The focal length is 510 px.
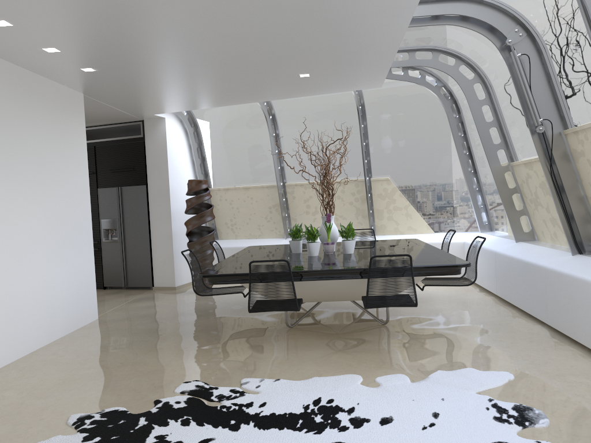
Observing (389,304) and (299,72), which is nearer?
(389,304)

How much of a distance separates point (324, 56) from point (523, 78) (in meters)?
1.97

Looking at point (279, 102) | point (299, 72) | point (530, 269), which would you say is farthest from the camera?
point (279, 102)

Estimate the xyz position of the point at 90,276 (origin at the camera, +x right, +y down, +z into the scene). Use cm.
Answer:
(-260, 69, 650)

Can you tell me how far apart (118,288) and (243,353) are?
16.8 ft

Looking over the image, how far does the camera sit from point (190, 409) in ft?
11.4

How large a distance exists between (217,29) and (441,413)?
348 cm

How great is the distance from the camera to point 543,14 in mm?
4479

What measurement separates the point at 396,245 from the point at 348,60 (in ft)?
7.85

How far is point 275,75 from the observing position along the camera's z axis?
6095 mm

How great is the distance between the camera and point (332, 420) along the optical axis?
3178 millimetres

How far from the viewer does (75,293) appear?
20.0 ft

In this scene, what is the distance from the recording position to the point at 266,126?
29.5 ft

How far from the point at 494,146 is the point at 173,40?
4.13 m

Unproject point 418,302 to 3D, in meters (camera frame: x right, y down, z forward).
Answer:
(1.60, 1.05, 6.63)

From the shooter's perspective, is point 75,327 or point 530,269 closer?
point 530,269

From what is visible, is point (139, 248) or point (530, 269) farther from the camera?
point (139, 248)

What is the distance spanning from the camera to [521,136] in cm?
600

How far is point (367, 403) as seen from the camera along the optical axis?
3.42 m

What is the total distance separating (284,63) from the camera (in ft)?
18.3

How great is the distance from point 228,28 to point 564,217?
361 centimetres

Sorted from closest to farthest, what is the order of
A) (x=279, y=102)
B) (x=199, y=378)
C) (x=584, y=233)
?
(x=199, y=378) → (x=584, y=233) → (x=279, y=102)

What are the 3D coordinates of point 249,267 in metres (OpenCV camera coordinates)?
(-0.38, 0.39, 4.25)
